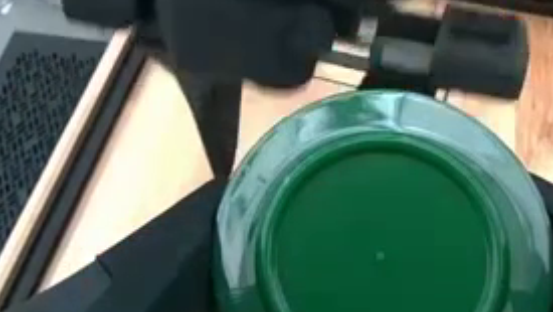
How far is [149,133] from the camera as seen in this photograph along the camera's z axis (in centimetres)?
59.4

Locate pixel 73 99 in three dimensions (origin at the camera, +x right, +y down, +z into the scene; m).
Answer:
(-0.293, -0.083, 0.956)

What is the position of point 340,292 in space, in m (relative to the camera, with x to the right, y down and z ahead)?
(0.008, 0.017, 0.082)

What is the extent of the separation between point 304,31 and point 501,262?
13.0 centimetres

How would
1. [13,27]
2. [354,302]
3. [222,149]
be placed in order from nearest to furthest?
[354,302], [222,149], [13,27]

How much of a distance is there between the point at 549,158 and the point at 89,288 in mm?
575

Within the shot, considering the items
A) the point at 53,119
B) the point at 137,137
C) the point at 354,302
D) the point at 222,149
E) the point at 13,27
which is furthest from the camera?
the point at 13,27

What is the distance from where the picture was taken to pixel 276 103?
46.5cm

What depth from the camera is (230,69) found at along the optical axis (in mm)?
213

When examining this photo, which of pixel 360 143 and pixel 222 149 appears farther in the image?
pixel 222 149

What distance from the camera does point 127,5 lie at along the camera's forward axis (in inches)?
9.92

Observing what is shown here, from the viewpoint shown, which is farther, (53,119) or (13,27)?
(13,27)

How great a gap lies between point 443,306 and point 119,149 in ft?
1.74

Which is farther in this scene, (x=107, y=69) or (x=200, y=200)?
(x=107, y=69)

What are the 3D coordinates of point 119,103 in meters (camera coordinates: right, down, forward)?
(-0.143, -0.049, 0.606)

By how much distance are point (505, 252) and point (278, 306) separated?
2.9 cm

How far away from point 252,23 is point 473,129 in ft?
0.41

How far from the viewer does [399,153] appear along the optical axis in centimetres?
8.4

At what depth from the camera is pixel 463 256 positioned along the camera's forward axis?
0.08 meters

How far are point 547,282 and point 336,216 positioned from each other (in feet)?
0.09

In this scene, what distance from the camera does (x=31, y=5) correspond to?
178.5 cm

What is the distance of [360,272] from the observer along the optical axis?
0.08 m

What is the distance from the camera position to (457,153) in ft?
0.28
